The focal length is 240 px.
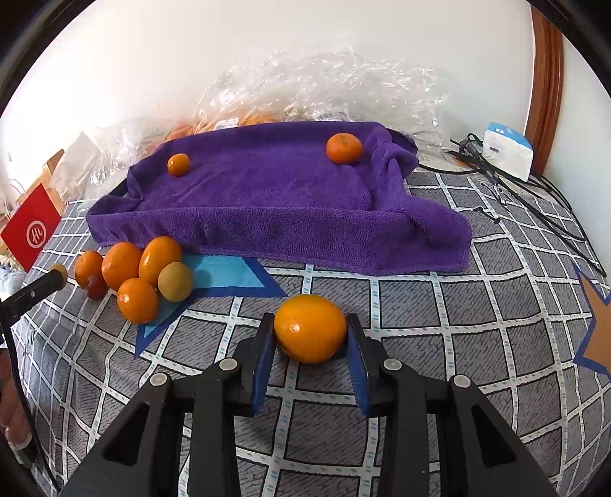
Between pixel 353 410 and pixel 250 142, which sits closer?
pixel 353 410

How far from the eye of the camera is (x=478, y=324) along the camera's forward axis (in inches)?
4.49

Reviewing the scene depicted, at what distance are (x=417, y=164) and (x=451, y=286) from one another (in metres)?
0.121

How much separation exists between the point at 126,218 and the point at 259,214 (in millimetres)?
133

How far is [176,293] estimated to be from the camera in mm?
135

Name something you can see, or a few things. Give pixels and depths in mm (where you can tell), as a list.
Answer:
- red box (33, 229)
- purple towel-covered tray (267, 199): 206 mm
- yellow-green fruit (176, 282): 135 mm
- orange (310, 328): 98 mm
- white-blue box (508, 149)

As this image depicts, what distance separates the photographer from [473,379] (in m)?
0.093

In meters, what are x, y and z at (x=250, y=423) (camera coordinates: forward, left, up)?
(0.091, 0.029, -0.079)

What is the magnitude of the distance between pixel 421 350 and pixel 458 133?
467 millimetres

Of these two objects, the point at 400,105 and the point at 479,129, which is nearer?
the point at 400,105

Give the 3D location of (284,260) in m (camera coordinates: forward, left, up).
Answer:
(0.160, 0.018, 0.000)

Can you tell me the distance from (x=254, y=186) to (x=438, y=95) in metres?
0.324

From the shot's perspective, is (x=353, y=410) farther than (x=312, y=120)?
No

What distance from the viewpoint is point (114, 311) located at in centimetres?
13.7

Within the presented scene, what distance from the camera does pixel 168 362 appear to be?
0.113m

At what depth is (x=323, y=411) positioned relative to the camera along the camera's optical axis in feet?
0.315

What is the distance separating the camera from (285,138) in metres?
0.285

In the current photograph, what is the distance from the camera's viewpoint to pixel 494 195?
206 millimetres
